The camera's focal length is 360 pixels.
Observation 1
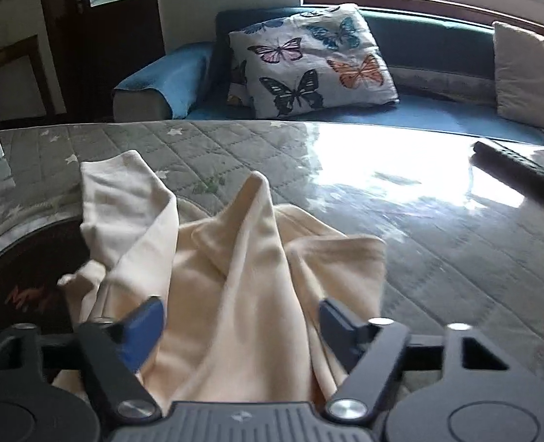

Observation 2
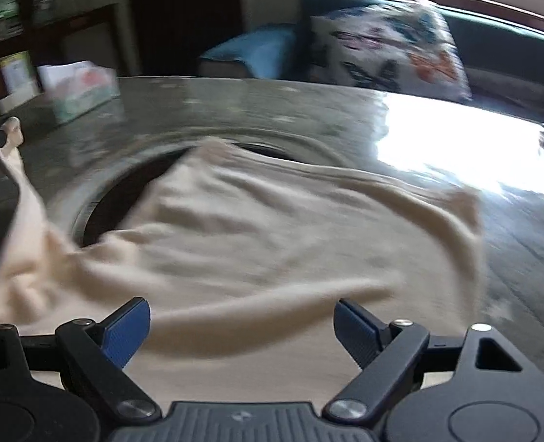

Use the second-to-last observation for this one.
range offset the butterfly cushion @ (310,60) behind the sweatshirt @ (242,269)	1.092 m.
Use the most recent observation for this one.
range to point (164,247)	0.269 m.
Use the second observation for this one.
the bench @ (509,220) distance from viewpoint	0.278 m.
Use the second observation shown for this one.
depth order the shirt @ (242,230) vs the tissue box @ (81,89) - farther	The tissue box.
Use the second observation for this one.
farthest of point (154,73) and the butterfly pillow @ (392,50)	Point (154,73).
